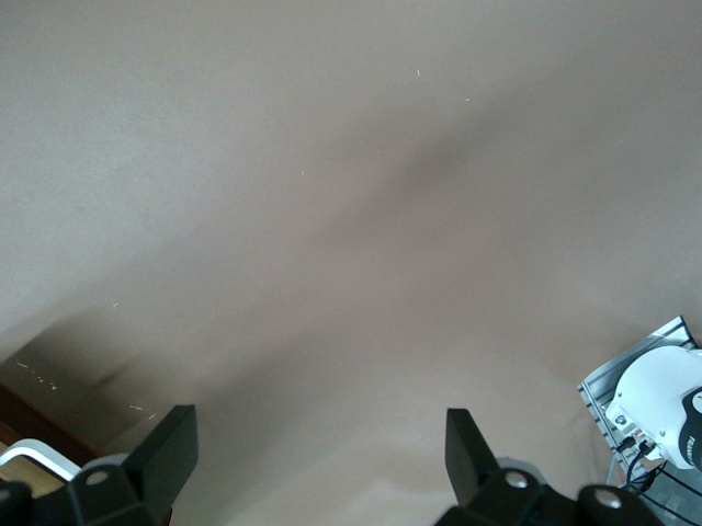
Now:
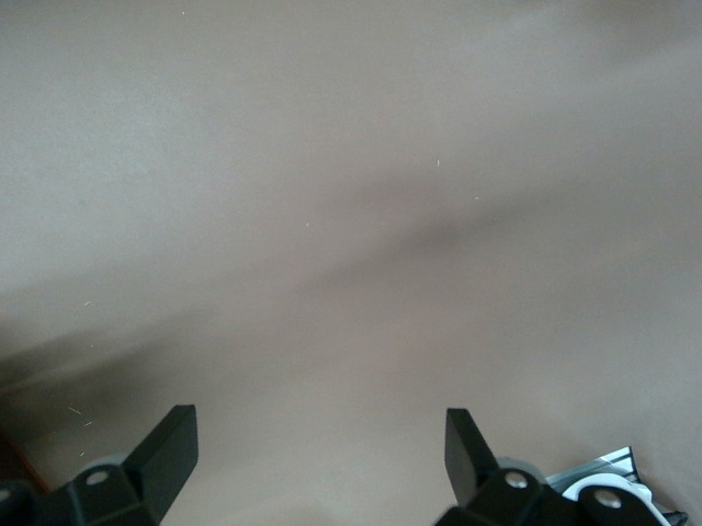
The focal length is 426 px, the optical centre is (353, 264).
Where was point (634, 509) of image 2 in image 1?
on the gripper
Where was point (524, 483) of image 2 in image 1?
on the gripper
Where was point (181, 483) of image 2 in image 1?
on the gripper
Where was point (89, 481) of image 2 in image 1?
on the gripper
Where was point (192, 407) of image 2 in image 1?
on the gripper
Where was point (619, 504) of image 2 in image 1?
on the gripper
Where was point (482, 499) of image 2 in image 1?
on the gripper
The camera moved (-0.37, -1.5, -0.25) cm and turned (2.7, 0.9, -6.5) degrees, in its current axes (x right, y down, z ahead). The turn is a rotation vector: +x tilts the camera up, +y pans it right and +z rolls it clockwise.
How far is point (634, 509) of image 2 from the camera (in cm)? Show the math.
In image 1: it moves with the camera, so can't triangulate
Estimated depth: about 9.6 cm
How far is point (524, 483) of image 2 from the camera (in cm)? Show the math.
In image 1: it moves with the camera, so can't triangulate
Estimated depth: about 10.4 cm
